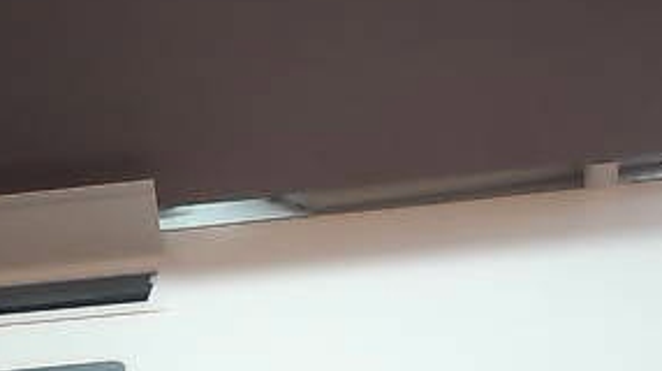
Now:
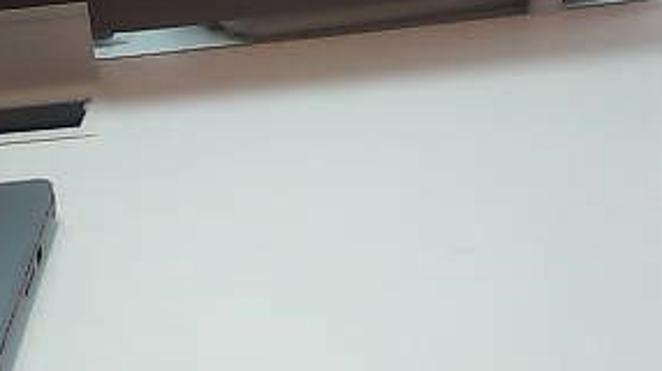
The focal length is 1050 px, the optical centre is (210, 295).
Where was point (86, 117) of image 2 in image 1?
[154, 290]
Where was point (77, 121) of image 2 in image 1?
[145, 295]
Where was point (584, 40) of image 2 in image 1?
[642, 216]
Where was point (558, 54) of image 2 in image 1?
[618, 230]
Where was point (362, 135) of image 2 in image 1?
[427, 314]
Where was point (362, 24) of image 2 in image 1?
[419, 197]
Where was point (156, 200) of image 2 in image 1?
out of view
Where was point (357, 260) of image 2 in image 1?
out of view
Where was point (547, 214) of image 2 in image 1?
out of view
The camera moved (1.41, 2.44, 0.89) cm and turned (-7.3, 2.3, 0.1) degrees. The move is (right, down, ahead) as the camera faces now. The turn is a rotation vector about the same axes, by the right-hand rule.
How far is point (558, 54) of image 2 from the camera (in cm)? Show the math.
Same point in image 1: (618, 230)
Lens distortion: small
Corrected for the turn = (618, 230) rotated by (7.3, -2.3, -0.1) degrees = (576, 95)
Parallax in y = 95 - 54 = 41 px
Pixels from centre = 95 - 295 = -200 px
Depth = (focal length * move down - pixels from centre * move ahead) / parallax = (1050 * 2.44 - (-200) * 0.89) / 41 = (2562 - (-178)) / 41 = 2740 / 41 = 66.8 cm
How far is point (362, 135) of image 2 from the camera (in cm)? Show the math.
Same point in image 1: (427, 314)
Lens distortion: small
Corrected for the turn = (427, 314) rotated by (7.3, -2.3, -0.1) degrees = (384, 180)
Parallax in y = 180 - 135 = 45 px
Pixels from centre = 180 - 295 = -115 px
Depth = (focal length * move down - pixels from centre * move ahead) / parallax = (1050 * 2.44 - (-115) * 0.89) / 45 = (2562 - (-102.35)) / 45 = 2664.35 / 45 = 59.2 cm
